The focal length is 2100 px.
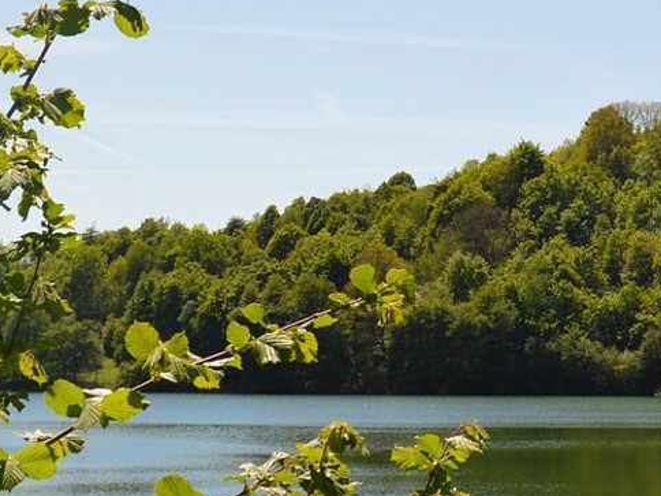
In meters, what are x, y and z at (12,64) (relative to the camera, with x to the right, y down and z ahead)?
(-0.55, -0.32, 3.86)

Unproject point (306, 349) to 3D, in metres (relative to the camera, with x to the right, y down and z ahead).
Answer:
(-0.04, 0.19, 3.99)

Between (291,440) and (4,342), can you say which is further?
(291,440)

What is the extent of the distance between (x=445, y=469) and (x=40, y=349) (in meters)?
0.79

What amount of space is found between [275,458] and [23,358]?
51 centimetres

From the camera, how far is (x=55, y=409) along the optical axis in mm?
3463

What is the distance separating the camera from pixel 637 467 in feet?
134

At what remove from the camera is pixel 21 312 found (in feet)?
13.2

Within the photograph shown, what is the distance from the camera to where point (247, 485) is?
4.03m

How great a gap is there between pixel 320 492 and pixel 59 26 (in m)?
0.94

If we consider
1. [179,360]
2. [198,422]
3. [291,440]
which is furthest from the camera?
[198,422]

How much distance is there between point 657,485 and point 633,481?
1.13 meters

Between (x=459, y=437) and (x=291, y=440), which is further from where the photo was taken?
(x=291, y=440)

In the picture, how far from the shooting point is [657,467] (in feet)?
134

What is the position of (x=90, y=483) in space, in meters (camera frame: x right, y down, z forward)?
(-4.12, 4.13, 38.36)

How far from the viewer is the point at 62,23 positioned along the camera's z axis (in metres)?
3.70

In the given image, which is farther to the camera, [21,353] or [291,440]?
[291,440]

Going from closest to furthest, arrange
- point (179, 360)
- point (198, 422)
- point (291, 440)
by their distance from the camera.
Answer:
point (179, 360)
point (291, 440)
point (198, 422)

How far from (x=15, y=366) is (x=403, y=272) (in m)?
0.72

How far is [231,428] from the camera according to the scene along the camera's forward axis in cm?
6568

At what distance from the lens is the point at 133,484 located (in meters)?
37.8

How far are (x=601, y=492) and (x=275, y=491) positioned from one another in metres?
31.3

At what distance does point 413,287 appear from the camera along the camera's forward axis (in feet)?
13.3
